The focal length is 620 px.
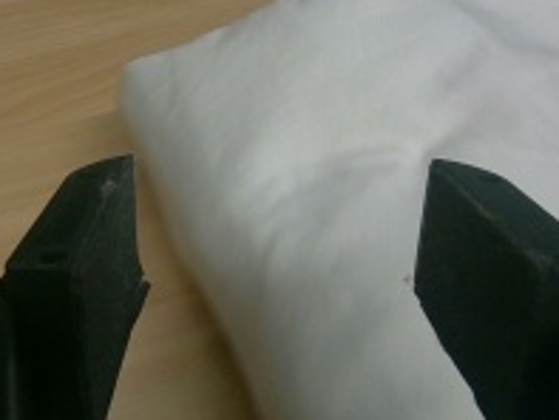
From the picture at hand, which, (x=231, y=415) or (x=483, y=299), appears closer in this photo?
(x=483, y=299)

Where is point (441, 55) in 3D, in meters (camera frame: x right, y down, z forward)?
(0.069, -0.067, 0.270)

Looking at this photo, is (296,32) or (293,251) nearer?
(293,251)

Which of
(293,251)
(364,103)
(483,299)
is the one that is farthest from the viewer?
(364,103)

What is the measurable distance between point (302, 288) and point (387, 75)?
4.20 inches

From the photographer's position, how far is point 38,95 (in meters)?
0.30

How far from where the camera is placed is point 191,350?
0.23m

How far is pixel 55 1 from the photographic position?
13.81 inches

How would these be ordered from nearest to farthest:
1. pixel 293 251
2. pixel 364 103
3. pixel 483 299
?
1. pixel 483 299
2. pixel 293 251
3. pixel 364 103

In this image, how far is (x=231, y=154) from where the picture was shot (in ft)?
0.76

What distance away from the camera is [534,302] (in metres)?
0.07

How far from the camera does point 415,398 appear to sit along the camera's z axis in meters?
0.17

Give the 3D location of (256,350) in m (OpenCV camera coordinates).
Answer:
(-0.008, 0.046, 0.204)

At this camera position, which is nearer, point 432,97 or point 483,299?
point 483,299

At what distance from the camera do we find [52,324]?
72 mm

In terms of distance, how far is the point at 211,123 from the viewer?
240mm

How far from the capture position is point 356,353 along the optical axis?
18.4cm

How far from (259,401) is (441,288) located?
0.12 meters

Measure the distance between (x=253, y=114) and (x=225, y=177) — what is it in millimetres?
30

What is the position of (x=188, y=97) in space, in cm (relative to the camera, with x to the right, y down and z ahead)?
(-3.8, -4.6, 24.9)

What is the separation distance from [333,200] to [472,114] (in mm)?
76

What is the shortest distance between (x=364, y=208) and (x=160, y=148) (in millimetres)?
88
